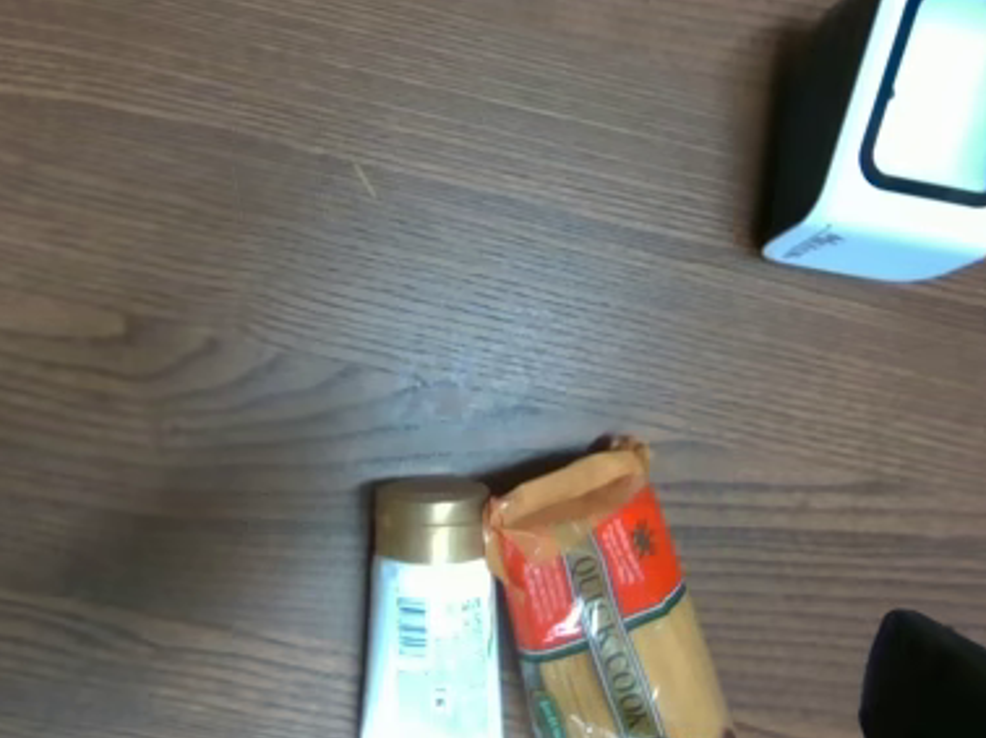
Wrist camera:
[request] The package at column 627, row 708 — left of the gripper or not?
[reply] No
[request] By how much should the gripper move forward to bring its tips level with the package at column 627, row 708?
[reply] It's 178 millimeters.
